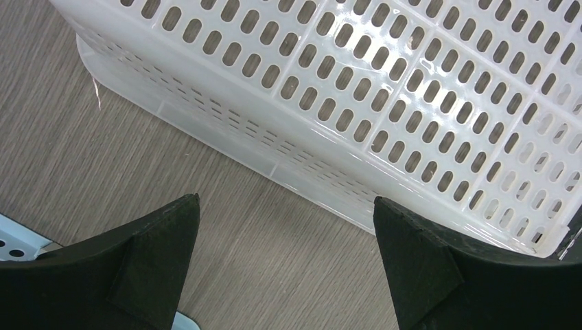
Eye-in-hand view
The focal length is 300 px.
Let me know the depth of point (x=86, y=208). about 9.1 in
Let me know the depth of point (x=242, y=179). about 9.3 in
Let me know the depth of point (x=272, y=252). about 9.6 in
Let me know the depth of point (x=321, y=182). about 9.0 in
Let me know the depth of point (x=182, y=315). about 9.6 in
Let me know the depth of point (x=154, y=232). about 4.0 in
